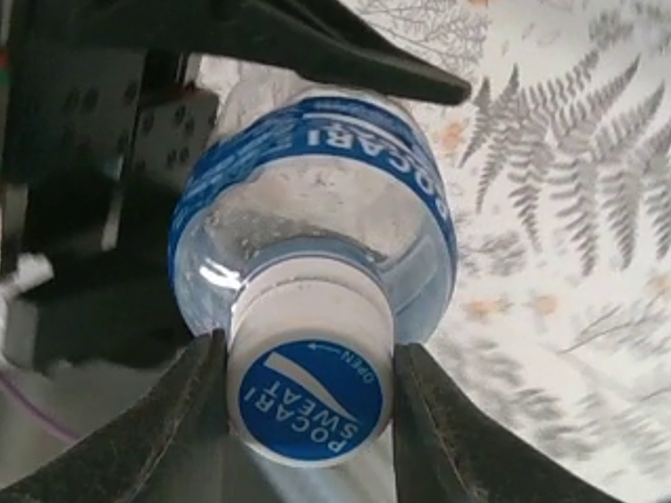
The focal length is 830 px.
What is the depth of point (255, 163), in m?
0.178
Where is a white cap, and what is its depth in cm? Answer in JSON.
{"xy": [312, 323], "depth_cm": 13.6}
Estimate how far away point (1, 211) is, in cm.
20.4
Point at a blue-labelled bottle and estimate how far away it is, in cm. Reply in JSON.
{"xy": [312, 234], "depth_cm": 17.3}
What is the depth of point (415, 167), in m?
0.186
